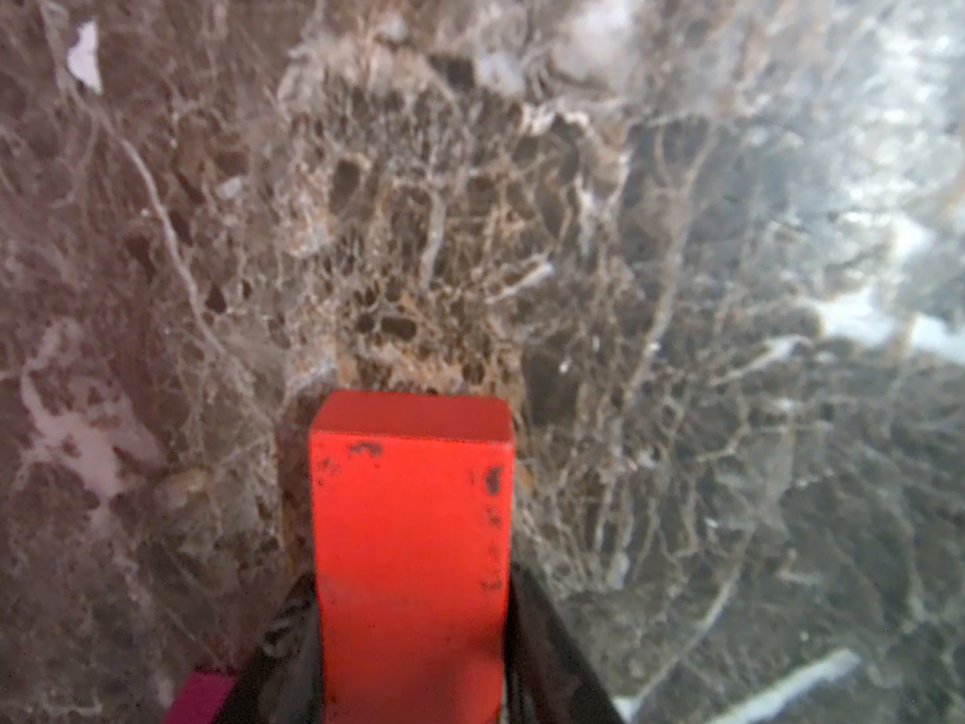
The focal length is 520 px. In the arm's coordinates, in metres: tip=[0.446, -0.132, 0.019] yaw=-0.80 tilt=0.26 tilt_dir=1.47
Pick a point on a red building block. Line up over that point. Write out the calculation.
Red building block: pixel (412, 537)
Where the gripper would land: (413, 599)
Error right in the image ≈ 0.002 m
Error up in the image ≈ 0.023 m
Image right, in the arm's axes = (cos(yaw), sin(yaw)) = (cos(-0.80), sin(-0.80)) = (0.697, -0.717)
Image up, in the arm's axes = (-sin(yaw), cos(yaw)) = (0.717, 0.697)
Move = error right × image right + error up × image up = 0.002 × (0.697, -0.717) + 0.023 × (0.717, 0.697) = (0.018, 0.015) m
Goal = tip + move = (0.446, -0.132) + (0.018, 0.015) = (0.464, -0.117) m
Length of the move = √(0.018² + 0.015²) = 0.023 m
Lined up before the move (within 0.02 m)? 0.023 ≥ 0.02, so no
